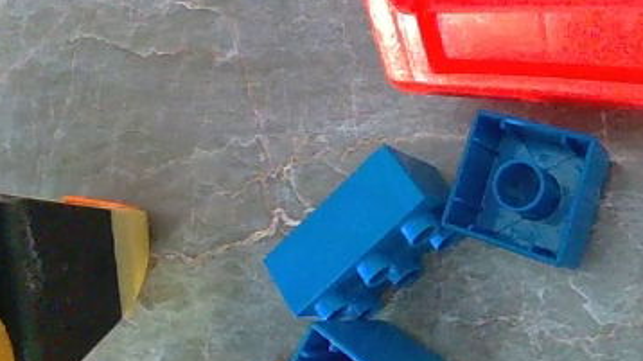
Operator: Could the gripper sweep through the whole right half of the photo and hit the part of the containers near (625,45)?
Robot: yes
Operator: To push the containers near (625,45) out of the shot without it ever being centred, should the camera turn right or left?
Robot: left
